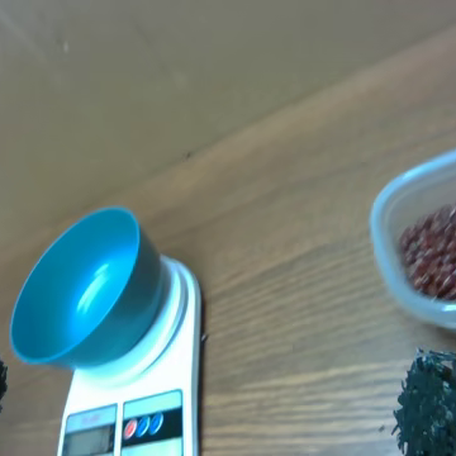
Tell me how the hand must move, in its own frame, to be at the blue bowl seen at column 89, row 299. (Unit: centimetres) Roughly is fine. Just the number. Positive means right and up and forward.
-13, -19, 31
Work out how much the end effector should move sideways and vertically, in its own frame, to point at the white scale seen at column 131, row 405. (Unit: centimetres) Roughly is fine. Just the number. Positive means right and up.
-7, -23
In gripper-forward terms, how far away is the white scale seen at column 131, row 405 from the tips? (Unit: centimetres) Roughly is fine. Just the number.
19
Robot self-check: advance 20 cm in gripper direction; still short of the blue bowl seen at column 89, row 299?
yep
